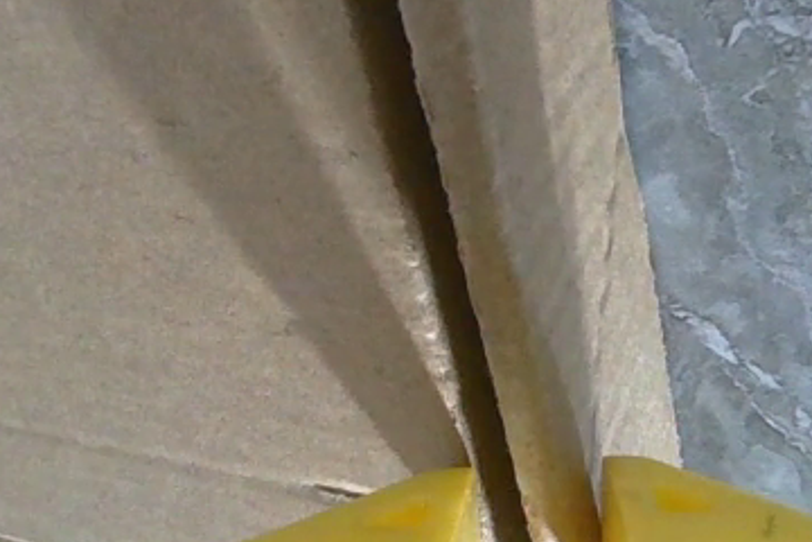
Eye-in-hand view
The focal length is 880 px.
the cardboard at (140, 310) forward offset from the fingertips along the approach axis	3.5cm
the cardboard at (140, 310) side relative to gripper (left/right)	Left
